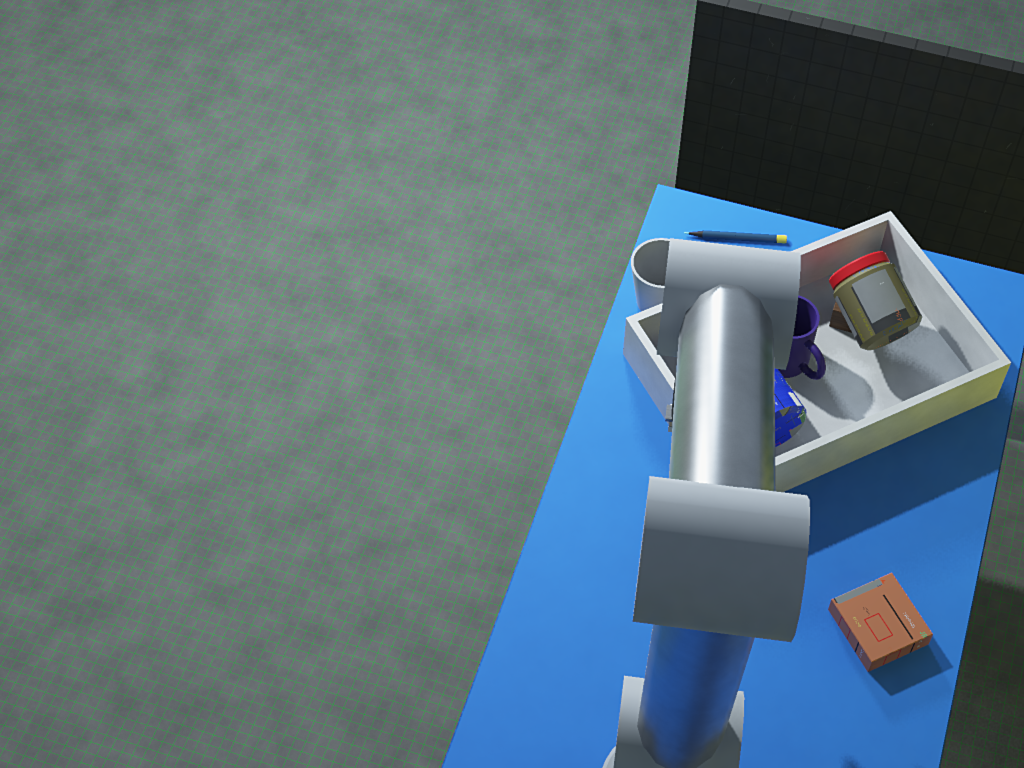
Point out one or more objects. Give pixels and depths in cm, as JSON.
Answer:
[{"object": "jar", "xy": [875, 301], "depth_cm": 206.2}]

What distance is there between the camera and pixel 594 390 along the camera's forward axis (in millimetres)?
2124

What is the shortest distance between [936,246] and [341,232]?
1.08 metres

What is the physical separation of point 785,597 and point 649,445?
0.85m

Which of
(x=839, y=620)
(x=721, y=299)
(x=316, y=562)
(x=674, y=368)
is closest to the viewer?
(x=721, y=299)

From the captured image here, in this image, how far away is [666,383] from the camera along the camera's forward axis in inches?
80.58

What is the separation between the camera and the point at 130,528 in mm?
2732

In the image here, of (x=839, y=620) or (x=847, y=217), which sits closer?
(x=839, y=620)

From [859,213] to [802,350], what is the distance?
49.2 cm

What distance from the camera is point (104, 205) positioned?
3105 millimetres

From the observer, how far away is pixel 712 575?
1230mm

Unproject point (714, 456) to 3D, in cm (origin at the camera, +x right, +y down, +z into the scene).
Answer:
(15.4, 5.5, 131.8)

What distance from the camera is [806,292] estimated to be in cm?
220.5

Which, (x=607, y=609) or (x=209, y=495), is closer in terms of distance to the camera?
(x=607, y=609)

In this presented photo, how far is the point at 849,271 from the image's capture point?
2.08 meters

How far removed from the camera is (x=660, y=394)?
6.829ft

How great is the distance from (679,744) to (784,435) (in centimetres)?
58.1

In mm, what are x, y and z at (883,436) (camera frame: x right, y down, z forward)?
(441, 62, 2051)
